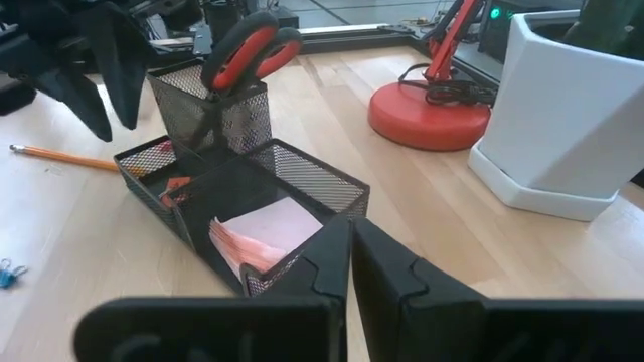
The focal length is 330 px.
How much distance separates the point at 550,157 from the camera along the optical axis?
0.256 metres

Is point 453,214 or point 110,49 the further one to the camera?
point 453,214

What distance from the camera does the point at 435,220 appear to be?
0.923 ft

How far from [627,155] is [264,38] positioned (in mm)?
270

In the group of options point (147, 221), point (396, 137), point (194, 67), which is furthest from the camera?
point (396, 137)

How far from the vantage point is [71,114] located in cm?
43.5

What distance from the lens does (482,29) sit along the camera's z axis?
3.284 m

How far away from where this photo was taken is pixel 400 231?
0.271 metres

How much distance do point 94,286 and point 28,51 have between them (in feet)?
0.534

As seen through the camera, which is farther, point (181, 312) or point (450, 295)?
point (450, 295)

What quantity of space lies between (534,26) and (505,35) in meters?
3.367

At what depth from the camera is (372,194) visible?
0.307 m

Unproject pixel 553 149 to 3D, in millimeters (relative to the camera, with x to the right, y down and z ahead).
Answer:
(181, -23, 251)

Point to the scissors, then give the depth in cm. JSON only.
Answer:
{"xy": [247, 45], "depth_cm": 20.6}

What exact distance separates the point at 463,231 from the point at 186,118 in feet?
0.811

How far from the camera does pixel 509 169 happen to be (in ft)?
0.959

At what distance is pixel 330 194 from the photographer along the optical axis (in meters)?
0.261

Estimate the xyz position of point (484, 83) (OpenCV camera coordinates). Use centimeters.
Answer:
(24.1, -14.1, 47.9)
